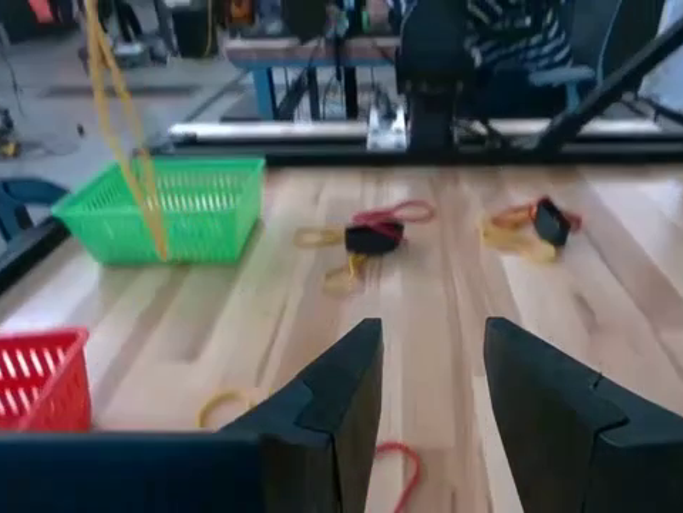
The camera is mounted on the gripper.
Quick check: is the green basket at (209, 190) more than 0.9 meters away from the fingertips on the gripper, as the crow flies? No.
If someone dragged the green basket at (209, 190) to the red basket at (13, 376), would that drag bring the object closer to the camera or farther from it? Closer.
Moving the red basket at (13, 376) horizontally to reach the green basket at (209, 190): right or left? Right.
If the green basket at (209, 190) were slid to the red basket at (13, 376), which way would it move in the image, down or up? Down.
